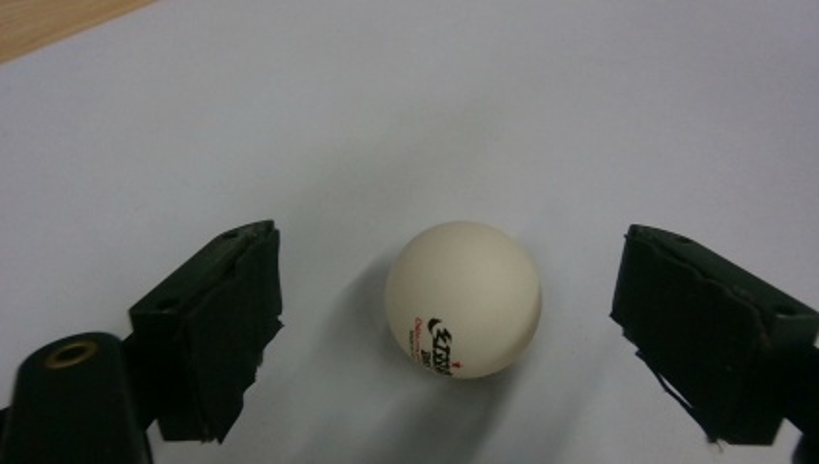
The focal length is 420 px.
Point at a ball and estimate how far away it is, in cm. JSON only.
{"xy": [462, 304], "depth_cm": 9.2}
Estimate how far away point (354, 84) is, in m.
0.173
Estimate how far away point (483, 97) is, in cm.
18.0
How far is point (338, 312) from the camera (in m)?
0.123
